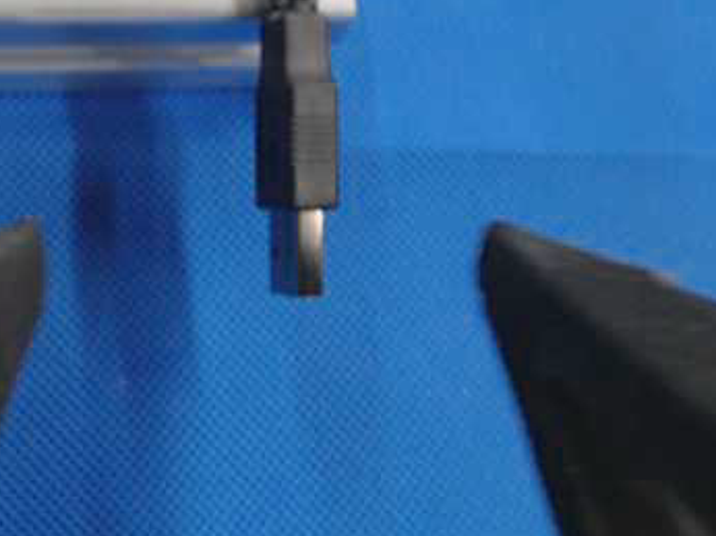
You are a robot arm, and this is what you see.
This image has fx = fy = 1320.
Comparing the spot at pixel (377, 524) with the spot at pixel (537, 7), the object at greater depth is the spot at pixel (537, 7).
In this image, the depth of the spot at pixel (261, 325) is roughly 204mm.
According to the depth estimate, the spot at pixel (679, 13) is 242mm from the camera.
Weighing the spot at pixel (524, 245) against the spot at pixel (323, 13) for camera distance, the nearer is the spot at pixel (524, 245).
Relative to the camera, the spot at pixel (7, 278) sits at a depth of 139mm.
